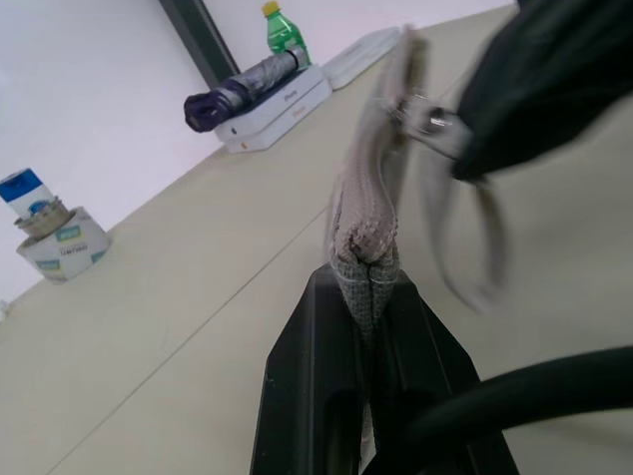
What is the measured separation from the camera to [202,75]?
0.949m

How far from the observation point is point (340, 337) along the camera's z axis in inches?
2.50

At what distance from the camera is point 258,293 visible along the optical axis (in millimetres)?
291

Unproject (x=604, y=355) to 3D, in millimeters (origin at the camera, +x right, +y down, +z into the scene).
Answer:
(40, 17, 54)

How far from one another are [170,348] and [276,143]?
1.169 ft

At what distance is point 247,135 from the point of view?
1.822 ft

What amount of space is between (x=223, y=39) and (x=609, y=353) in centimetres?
100.8

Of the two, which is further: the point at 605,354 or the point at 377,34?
the point at 377,34

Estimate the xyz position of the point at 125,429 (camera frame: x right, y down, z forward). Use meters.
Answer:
(-0.116, 0.117, 0.236)

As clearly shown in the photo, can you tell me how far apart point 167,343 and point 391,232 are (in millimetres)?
267

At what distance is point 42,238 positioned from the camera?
487 millimetres

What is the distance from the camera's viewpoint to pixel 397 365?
0.061 m

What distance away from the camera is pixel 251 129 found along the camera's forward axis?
0.547m

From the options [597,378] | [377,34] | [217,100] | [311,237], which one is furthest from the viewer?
[377,34]

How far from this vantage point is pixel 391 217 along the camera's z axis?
2.79 inches

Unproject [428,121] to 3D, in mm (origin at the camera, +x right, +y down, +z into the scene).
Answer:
(28, -29, 100)

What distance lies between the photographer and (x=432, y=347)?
0.063m

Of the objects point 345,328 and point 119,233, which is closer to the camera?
point 345,328

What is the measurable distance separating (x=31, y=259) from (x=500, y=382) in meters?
0.583

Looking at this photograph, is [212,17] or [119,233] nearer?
[119,233]

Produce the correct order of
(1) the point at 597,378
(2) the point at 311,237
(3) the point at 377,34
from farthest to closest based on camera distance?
(3) the point at 377,34
(2) the point at 311,237
(1) the point at 597,378
